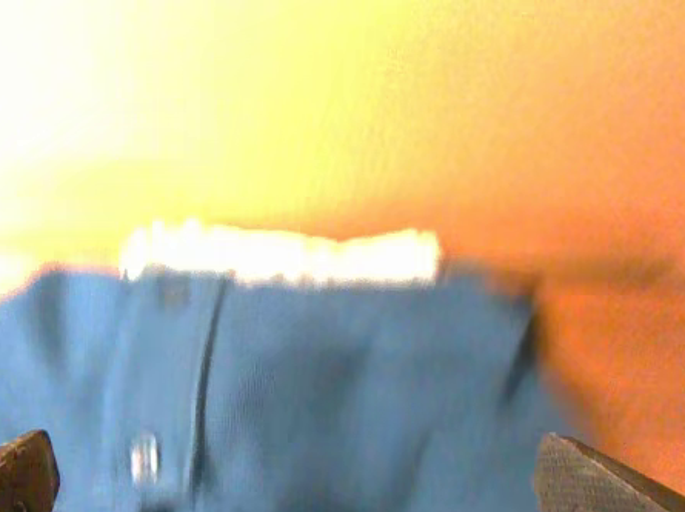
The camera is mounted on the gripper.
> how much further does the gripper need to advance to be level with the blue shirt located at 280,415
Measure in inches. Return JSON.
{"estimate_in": 2.8}
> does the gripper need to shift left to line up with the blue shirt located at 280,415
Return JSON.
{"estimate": true}
